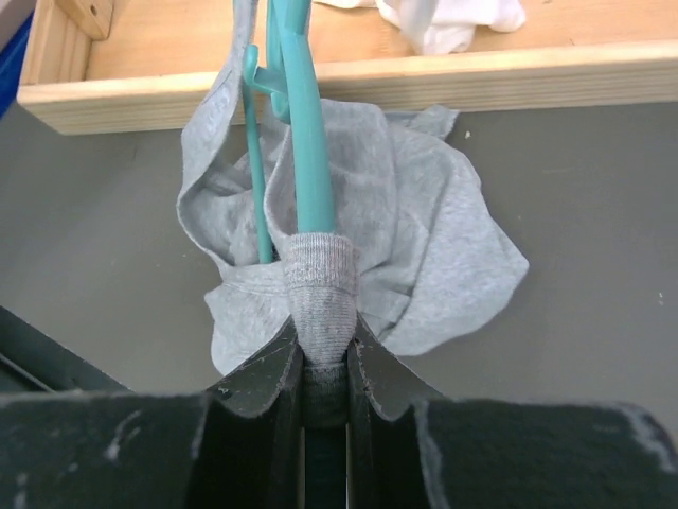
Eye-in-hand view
**Question:** the depth at the fabric at pixel (424, 243)?
**Answer:** The depth is 26.8 cm.

**Question:** which is nearer, pixel (164, 285) or pixel (307, 217)
**Answer:** That's pixel (307, 217).

**Question:** how far away is pixel (611, 128) from the camera in this shot
**Answer:** Depth: 31.9 cm.

